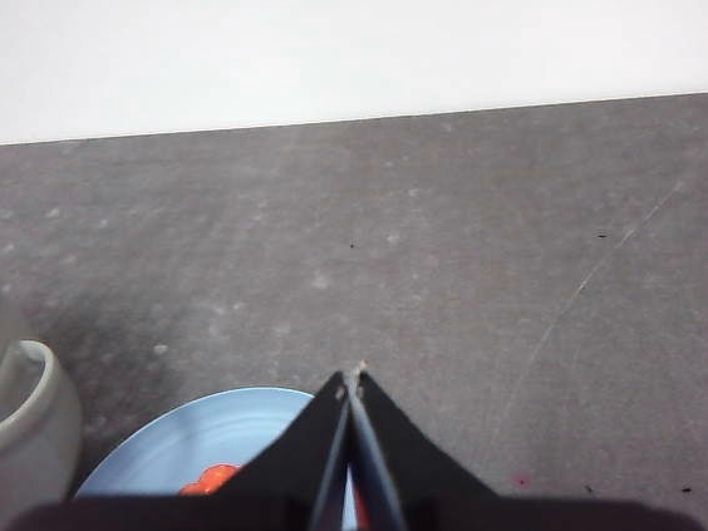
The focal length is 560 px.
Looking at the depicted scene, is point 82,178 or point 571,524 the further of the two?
point 82,178

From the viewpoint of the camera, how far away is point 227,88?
773mm

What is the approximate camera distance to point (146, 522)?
5.3cm

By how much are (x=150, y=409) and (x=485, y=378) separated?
244 millimetres

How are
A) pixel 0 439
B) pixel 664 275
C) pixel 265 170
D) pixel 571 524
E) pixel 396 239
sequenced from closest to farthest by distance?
pixel 571 524 < pixel 0 439 < pixel 664 275 < pixel 396 239 < pixel 265 170

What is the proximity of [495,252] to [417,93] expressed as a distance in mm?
327

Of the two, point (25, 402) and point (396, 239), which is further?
point (396, 239)

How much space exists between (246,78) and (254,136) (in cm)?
7.5

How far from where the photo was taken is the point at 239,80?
0.765 meters

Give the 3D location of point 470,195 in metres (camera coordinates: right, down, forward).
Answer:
(0.119, -0.072, 0.583)

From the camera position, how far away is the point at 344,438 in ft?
0.356

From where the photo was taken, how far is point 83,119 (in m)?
0.829

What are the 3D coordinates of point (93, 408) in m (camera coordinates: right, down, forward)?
(-0.195, 0.107, 0.422)

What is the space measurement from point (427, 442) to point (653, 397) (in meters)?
0.332

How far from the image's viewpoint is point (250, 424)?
1.252 ft

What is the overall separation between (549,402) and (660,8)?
520 millimetres

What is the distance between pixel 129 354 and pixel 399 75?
48.4 cm

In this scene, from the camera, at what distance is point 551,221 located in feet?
1.738

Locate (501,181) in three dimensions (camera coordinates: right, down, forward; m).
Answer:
(0.155, -0.088, 0.597)

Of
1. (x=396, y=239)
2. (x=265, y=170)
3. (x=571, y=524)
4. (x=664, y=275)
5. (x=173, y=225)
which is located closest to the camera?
(x=571, y=524)

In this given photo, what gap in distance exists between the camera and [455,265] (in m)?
0.498

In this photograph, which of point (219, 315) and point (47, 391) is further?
point (219, 315)

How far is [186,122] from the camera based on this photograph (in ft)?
2.662
